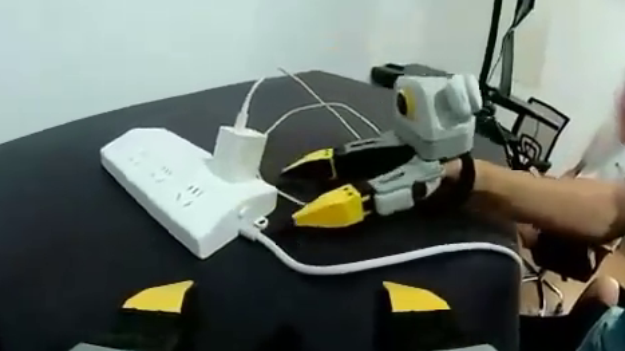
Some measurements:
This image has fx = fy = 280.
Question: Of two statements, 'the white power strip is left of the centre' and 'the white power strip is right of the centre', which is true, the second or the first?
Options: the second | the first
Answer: the first

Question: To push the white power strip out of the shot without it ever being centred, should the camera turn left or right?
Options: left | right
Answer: right

